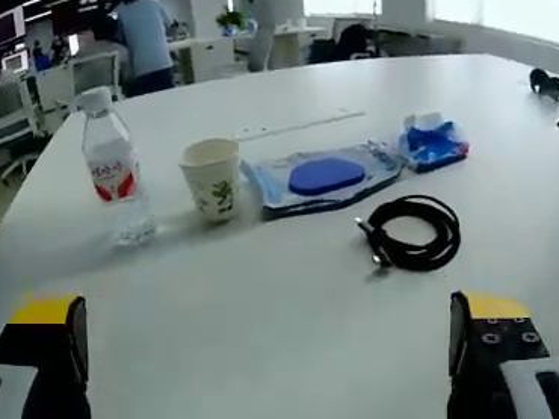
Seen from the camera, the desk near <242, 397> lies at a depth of 0.20 metres.
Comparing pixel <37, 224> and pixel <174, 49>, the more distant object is pixel <174, 49>.
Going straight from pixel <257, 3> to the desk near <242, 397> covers 6.35 metres.
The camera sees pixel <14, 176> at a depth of 2.14 metres.
